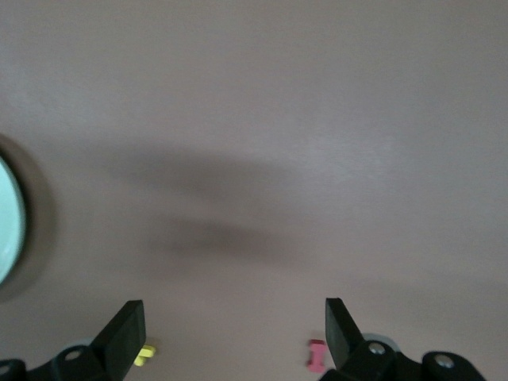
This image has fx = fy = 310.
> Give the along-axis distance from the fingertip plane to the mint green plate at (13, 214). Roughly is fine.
Looks like 16 centimeters.
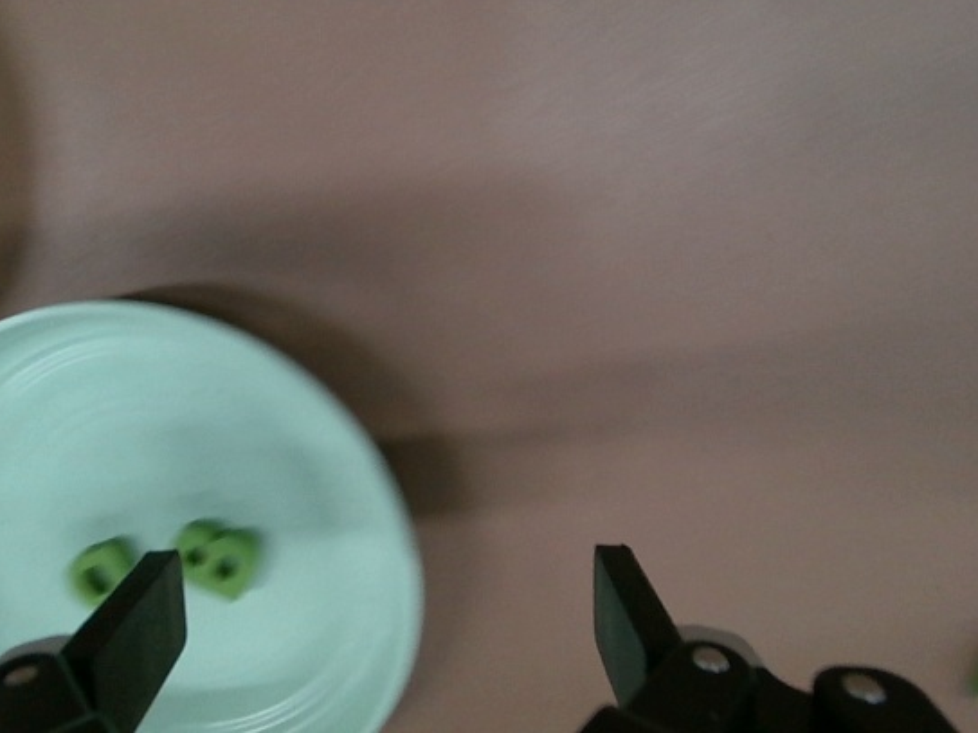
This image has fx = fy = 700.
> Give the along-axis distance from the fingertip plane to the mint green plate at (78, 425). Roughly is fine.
Looks like 9 centimeters.
